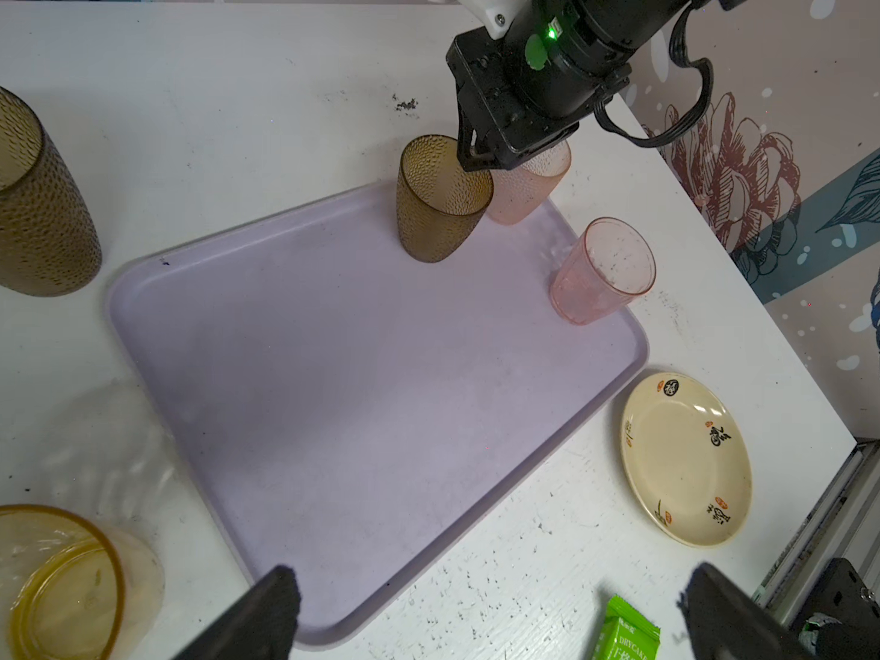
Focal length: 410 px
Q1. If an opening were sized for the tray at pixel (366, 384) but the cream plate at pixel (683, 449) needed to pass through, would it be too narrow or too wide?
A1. too wide

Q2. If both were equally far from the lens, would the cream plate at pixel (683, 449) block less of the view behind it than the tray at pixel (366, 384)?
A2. yes

